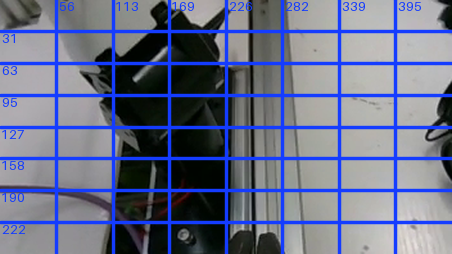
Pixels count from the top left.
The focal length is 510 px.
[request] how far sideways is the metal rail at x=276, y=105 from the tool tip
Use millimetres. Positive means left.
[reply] -6
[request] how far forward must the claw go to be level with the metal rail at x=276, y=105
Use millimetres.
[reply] 276
